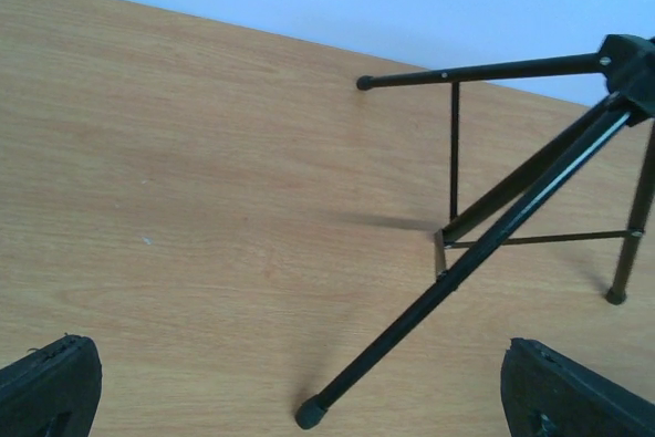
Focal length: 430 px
The gripper's remaining advance to be level with the tripod leg at x=467, y=267 is 17 cm.
The lateral move that lines the hand up with the tripod leg at x=467, y=267 is 11 cm right.
